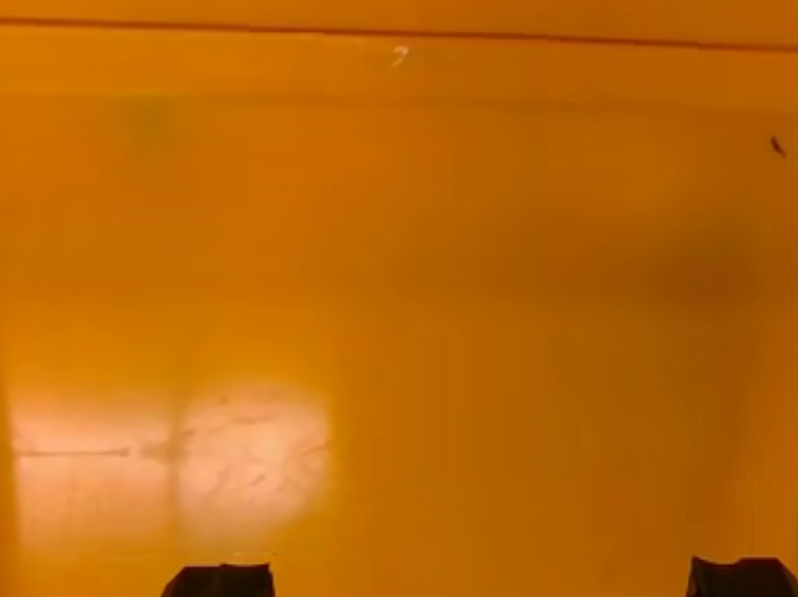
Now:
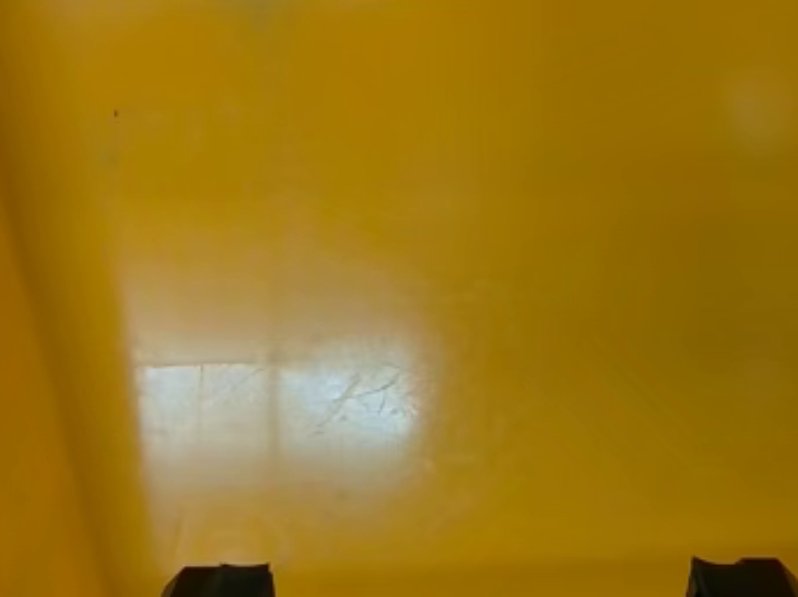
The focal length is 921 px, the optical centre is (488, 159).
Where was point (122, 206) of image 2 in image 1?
[10, 302]
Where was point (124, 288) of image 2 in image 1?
[8, 379]
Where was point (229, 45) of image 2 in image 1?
[122, 158]
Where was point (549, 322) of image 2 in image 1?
[416, 423]
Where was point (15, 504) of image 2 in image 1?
out of view
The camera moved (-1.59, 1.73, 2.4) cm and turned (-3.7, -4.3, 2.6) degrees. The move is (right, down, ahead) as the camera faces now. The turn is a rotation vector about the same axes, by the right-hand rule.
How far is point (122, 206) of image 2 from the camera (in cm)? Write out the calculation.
In image 1: (10, 302)
Lens distortion: small
With the camera's turn undone = (10, 302) rotated by (3.7, 4.3, -2.6) degrees = (103, 257)
Shift in y = 257 - 206 = 51 px
Pixels from centre = 257 - 159 = 98 px
Depth = (focal length · move down - pixels from centre · move ahead) / shift = (921 · 1.73 - 98 · 2.4) / 51 = (1593.33 - 235.2) / 51 = 1358.13 / 51 = 26.6 cm
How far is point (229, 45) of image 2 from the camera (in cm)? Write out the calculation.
In image 1: (122, 158)
Lens distortion: small
With the camera's turn undone = (122, 158) rotated by (3.7, 4.3, -2.6) degrees = (198, 114)
Shift in y = 114 - 45 = 69 px
Pixels from centre = 114 - 159 = -45 px
Depth = (focal length · move down - pixels from centre · move ahead) / shift = (921 · 1.73 - (-45) · 2.4) / 69 = (1593.33 - (-108)) / 69 = 1701.33 / 69 = 24.7 cm
